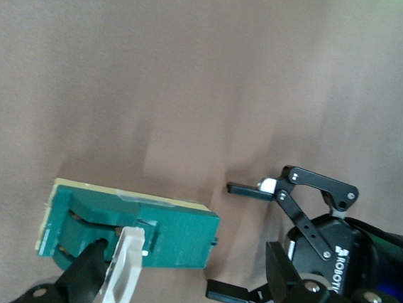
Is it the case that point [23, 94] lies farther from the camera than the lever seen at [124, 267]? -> Yes.
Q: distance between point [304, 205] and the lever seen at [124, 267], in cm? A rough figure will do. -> Roughly 23 cm.
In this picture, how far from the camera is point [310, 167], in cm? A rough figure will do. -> Roughly 30 cm.
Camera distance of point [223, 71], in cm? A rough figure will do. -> Roughly 23 cm.
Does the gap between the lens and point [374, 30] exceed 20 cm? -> Yes.
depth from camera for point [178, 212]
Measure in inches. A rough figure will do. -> Roughly 8 in.
